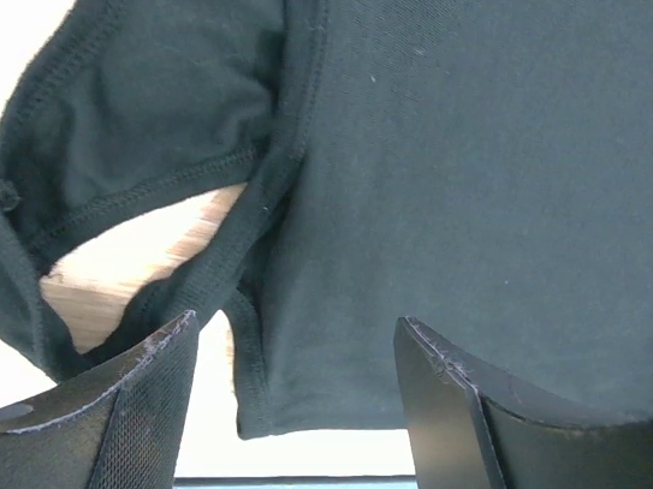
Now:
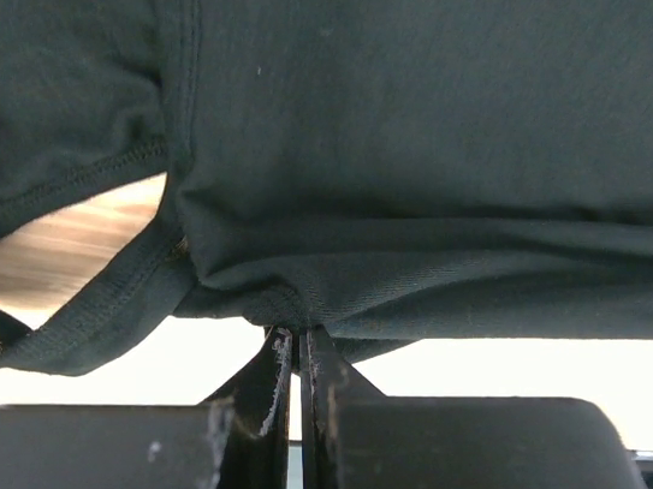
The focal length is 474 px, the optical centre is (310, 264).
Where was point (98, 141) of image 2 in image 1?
[207, 140]
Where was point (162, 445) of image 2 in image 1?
on the gripper
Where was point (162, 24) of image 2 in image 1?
[291, 32]
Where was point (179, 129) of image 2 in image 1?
[287, 131]
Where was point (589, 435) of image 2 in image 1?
on the gripper
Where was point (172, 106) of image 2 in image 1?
[285, 109]
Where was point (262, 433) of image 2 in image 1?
on the gripper
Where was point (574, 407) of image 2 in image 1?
on the gripper
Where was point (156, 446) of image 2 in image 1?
on the gripper
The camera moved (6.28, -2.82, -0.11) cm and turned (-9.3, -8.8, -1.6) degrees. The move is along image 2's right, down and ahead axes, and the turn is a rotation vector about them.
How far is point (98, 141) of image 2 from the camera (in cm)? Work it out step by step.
Same point in image 1: (207, 140)
Lens distortion: small
Corrected for the turn = (207, 140) rotated by (9.3, 8.8, 1.6) degrees = (282, 55)
Parallax in x = 282 - 98 = 184 px
Pixels from centre = 282 - 310 = -28 px
Depth = (focal length * move right - pixels from centre * move ahead) / parallax = (474 * 6.28 - (-28) * (-0.11)) / 184 = (2976.72 - 3.08) / 184 = 2973.64 / 184 = 16.2 cm
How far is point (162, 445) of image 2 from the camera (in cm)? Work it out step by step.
Same point in image 1: it moves with the camera, so can't triangulate
Depth ~ 3.2 cm
